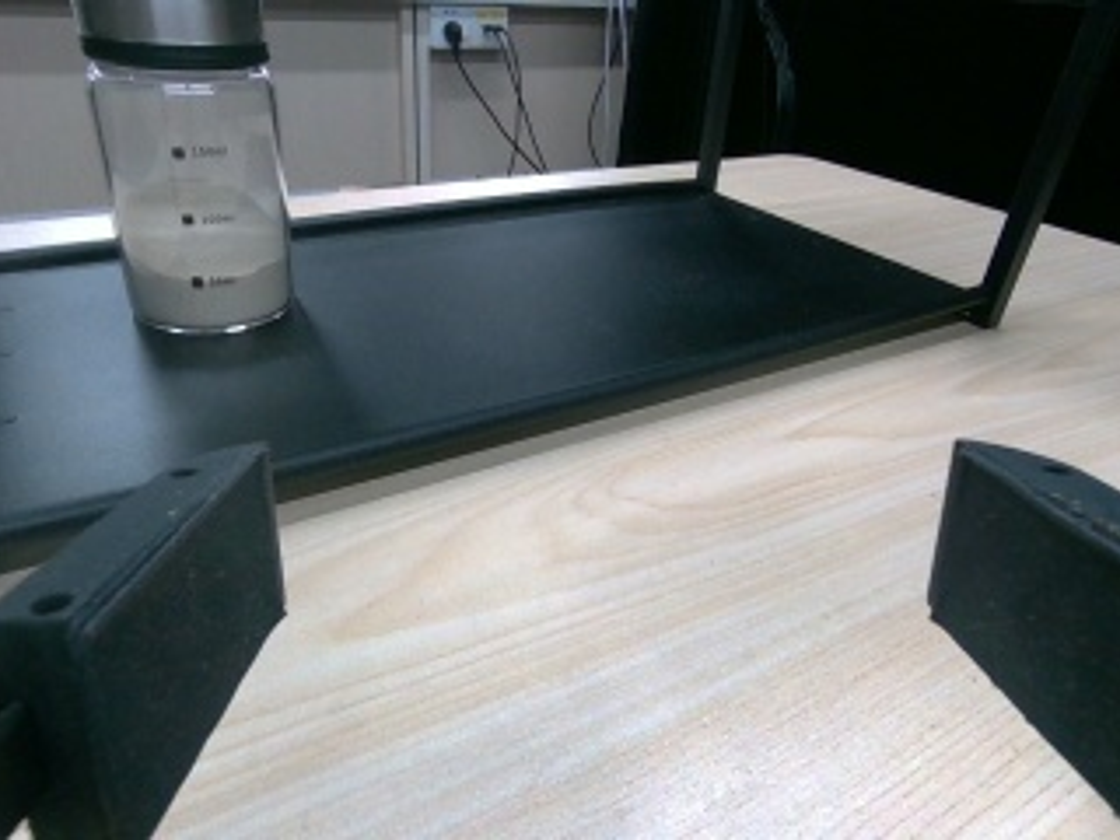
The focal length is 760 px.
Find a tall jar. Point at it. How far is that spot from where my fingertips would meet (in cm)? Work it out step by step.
Where the fingertips would meet: pixel (609, 470), depth ≈ 11.4 cm
Tall jar: pixel (176, 50), depth ≈ 22.3 cm
Ahead = object depth - fingertip depth = 22.3 - 11.4 = 10.9 cm
Right of the fingertips ≈ -11.8 cm
Down from the fingertips ≈ -11.7 cm
Total distance = sqrt(ahead^2 + right^2 + down^2) = sqrt(10.9^2 + (-11.8)^2 + (-11.7)^2) = 19.9 cm
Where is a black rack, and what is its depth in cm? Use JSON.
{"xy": [656, 292], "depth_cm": 33.3}
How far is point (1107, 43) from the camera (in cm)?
27.8
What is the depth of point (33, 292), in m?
0.291
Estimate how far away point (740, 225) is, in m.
0.422
